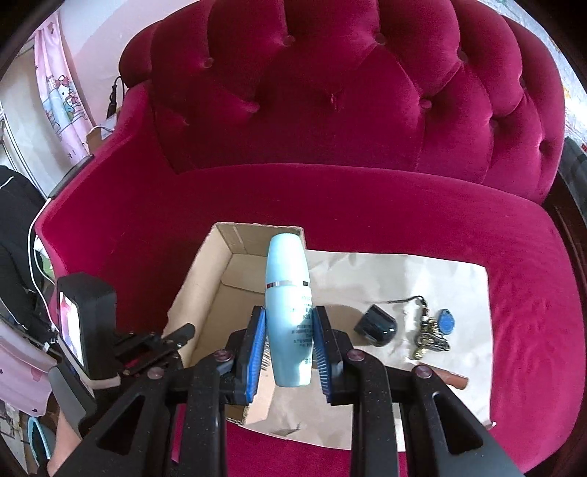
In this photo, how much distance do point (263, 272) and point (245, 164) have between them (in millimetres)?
311

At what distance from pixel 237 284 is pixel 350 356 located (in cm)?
23.5

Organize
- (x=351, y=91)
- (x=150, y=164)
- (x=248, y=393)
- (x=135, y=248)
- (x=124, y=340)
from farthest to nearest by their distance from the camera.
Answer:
1. (x=150, y=164)
2. (x=135, y=248)
3. (x=351, y=91)
4. (x=124, y=340)
5. (x=248, y=393)

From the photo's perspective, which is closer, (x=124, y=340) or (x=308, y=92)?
(x=124, y=340)

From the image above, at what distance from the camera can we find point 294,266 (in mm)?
116

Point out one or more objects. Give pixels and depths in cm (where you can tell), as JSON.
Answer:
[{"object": "box", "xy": [206, 290], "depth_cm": 26.6}, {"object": "pale blue bottle", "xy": [288, 294], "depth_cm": 11.0}, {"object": "brown stick", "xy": [448, 378]}, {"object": "blue fob", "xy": [446, 325], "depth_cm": 21.8}, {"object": "black cap", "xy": [378, 325], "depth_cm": 21.1}]

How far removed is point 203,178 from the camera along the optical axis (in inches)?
19.04

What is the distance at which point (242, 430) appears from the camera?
0.192m

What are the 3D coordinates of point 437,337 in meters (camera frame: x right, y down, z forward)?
(0.168, 0.095, 0.208)

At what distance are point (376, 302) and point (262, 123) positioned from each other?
0.406m

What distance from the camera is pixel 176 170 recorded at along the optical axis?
553 mm

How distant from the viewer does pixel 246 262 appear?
310 millimetres

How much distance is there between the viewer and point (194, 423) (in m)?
0.044

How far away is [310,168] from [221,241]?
248 millimetres

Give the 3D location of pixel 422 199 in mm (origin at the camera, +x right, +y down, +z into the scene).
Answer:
(230, -97, 337)

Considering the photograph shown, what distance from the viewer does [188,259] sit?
0.337 m

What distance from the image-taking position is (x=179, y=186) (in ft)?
1.585

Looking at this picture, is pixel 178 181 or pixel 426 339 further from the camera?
pixel 178 181
